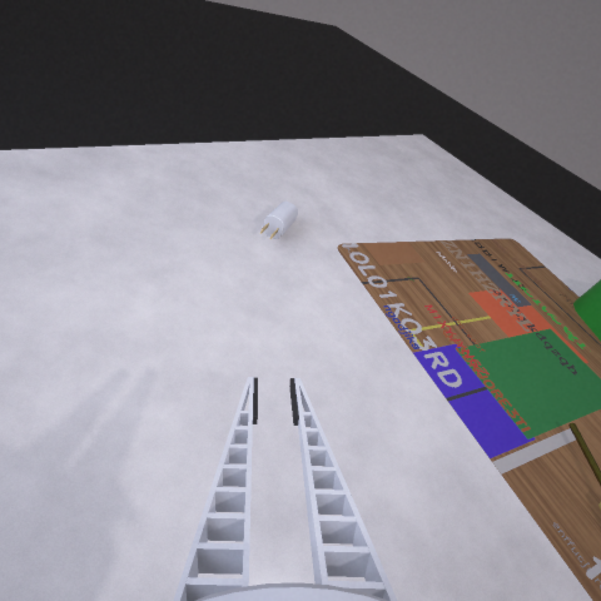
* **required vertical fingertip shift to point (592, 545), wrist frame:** Down 19.8 centimetres.
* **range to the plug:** 47.2 centimetres.
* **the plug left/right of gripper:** Right.
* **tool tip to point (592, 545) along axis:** 5.6 centimetres.
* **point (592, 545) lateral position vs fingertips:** Right 25.7 centimetres.
